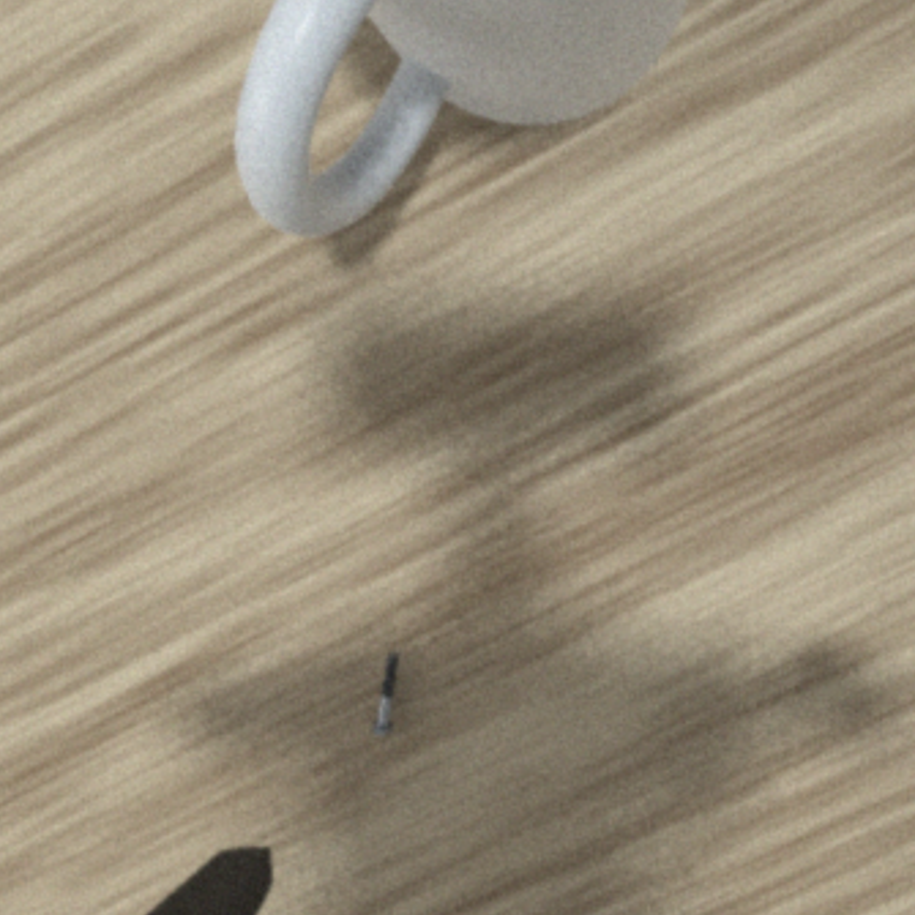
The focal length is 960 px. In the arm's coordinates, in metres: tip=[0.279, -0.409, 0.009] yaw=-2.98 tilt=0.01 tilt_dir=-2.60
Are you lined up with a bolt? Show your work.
Bolt: at (386, 697)
Spot straight below the gripper: (621, 605)
Offset right in the picture: about -0.056 m
Offset up in the picture: about -0.021 m
Picture right, in the arm's axes = (cos(yaw), sin(yaw)) = (cos(-2.98), sin(-2.98)) = (-0.987, -0.161)
Picture up, in the arm's axes = (-sin(yaw), cos(yaw)) = (0.161, -0.987)
Move = offset right * picture right + offset up * picture up = -0.056 * (-0.987, -0.161) + (-0.021) * (0.161, -0.987) = (0.052, 0.030) m
New position = tip + move = (0.279, -0.409) + (0.052, 0.030) = (0.331, -0.379) m
Distance to move = sqrt(0.052^2 + 0.030^2) = 0.060 m
Lined up (within 0.02 m)? 0.060 >= 0.02, so no
